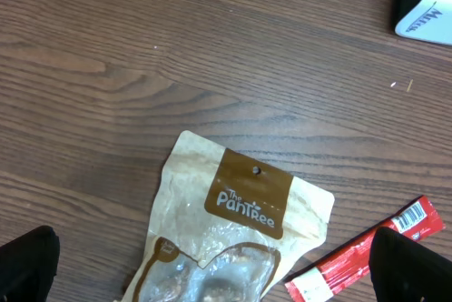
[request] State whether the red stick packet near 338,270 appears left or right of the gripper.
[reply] Right, no doubt.
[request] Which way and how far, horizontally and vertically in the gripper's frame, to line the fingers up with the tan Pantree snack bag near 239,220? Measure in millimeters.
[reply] It's 24 mm right and 96 mm down in the gripper's frame.
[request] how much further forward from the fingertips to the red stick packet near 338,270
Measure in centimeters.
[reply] Approx. 11.6 cm.
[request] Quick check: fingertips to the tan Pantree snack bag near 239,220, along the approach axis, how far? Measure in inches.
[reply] About 4.7 in along the axis.
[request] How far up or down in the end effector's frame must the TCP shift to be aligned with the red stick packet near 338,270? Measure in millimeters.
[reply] The up/down move of the end effector in its own frame that lines it up with the red stick packet near 338,270 is 152 mm down.
